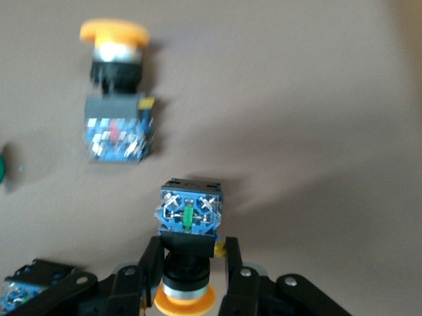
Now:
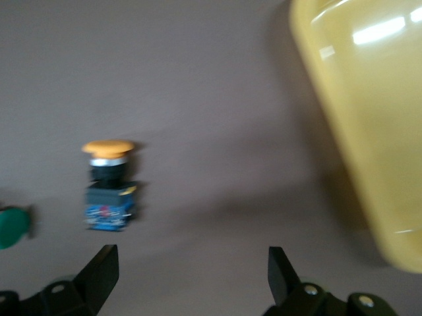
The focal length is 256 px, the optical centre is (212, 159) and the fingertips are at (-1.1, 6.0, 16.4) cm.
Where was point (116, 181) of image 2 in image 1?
[128, 88]
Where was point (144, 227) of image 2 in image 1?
[166, 163]
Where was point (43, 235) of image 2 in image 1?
[26, 186]
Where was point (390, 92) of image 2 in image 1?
out of view
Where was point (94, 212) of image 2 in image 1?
[97, 135]
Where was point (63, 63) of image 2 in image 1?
out of view
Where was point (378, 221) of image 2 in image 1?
out of view
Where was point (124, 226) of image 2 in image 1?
[140, 158]
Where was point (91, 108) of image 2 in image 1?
out of view
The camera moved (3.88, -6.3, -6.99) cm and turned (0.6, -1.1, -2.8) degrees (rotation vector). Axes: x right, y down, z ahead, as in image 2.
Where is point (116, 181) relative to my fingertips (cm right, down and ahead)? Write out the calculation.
Match in image 1: (128, 88)
Lens distortion: small
Without the rotation = (128, 88) rotated by (-0.6, 1.1, 2.8) degrees = (137, 87)
Parallax in y = 87 - 181 = -94 px
Pixels from centre = 87 - 159 = -72 px
Depth = (focal length × move down - pixels from centre × move ahead) / parallax = (256 × (-6.3) - (-72) × (-6.99)) / (-94) = (-1612.8 - 503.28) / (-94) = -2116.08 / (-94) = 22.5 cm
Right of the camera = (x - centre x) × depth / focal length = (116 - 212) × 22.5 / 256 = -8.4 cm
Down from the camera = (y - centre y) × depth / focal length = (181 - 159) × 22.5 / 256 = 1.9 cm
From the fingertips = (right, down, depth) - fingertips = (-8.4, 1.9, 22.5) - (-1.1, 6.0, 16.4) = (-7.3, -4.1, 6.1) cm
Between the fingers? no
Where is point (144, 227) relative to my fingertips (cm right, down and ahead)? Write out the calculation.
Match in image 1: (166, 163)
Lens distortion: small
Without the rotation = (166, 163) rotated by (-0.6, 1.1, 2.8) degrees = (171, 164)
Parallax in y = 164 - 227 = -63 px
Pixels from centre = 164 - 159 = 5 px
Depth = (focal length × move down - pixels from centre × move ahead) / parallax = (256 × (-6.3) - 5 × (-6.99)) / (-63) = (-1612.8 - (-34.95)) / (-63) = -1577.85 / (-63) = 25.0 cm
Right of the camera = (x - centre x) × depth / focal length = (144 - 212) × 25.0 / 256 = -6.6 cm
Down from the camera = (y - centre y) × depth / focal length = (227 - 159) × 25.0 / 256 = 6.6 cm
From the fingertips = (right, down, depth) - fingertips = (-6.6, 6.6, 25.0) - (-1.1, 6.0, 16.4) = (-5.5, 0.6, 8.6) cm
Between the fingers? no
